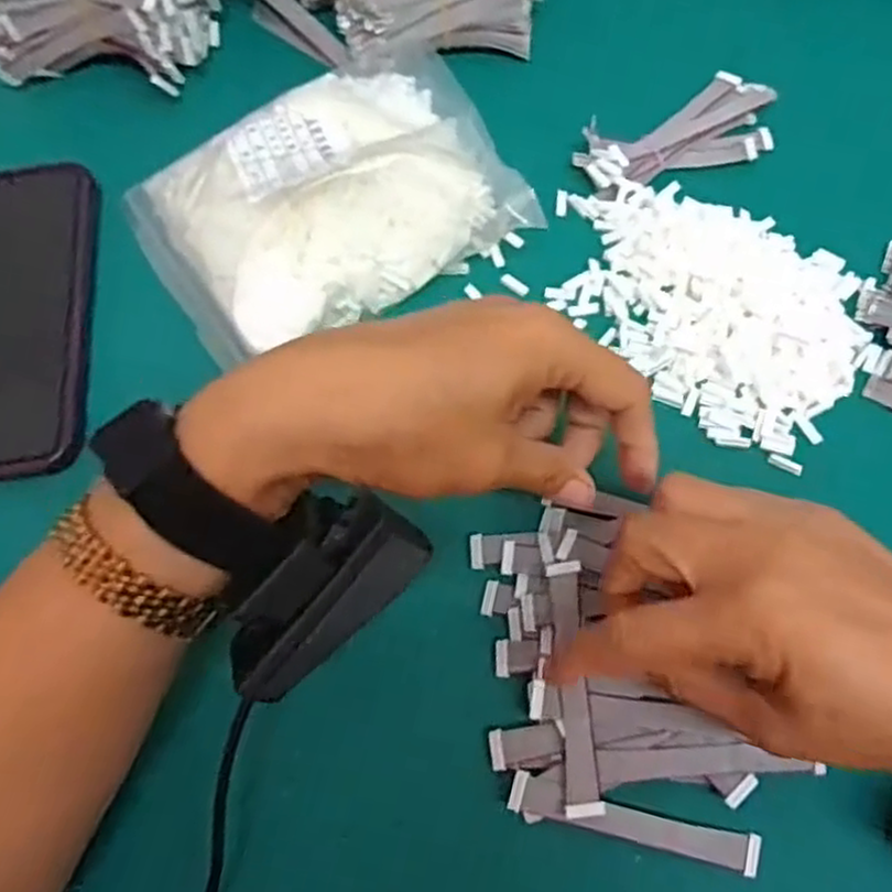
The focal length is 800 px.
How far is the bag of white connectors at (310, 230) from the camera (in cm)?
35.7
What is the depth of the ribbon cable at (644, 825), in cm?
28.2
